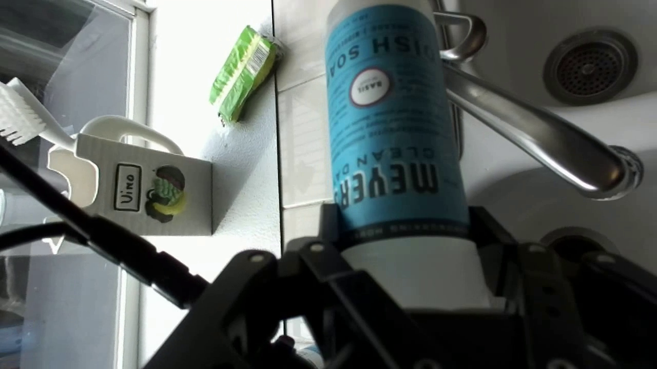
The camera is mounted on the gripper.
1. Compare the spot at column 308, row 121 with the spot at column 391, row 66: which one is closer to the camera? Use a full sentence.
Checking the spot at column 308, row 121 against the spot at column 391, row 66, the one with less depth is the spot at column 391, row 66.
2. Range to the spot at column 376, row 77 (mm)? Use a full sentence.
The distance between the lens and the spot at column 376, row 77 is 158 mm.
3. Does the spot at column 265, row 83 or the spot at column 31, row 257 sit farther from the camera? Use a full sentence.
In this photo, of the spot at column 265, row 83 and the spot at column 31, row 257, the more distant one is the spot at column 31, row 257.
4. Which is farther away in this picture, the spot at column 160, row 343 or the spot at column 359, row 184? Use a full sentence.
Of the spot at column 160, row 343 and the spot at column 359, row 184, the one with the larger depth is the spot at column 160, row 343.
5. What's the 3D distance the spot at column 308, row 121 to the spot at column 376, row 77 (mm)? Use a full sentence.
Measured in 3D, the distance from the spot at column 308, row 121 to the spot at column 376, row 77 is 308 mm.
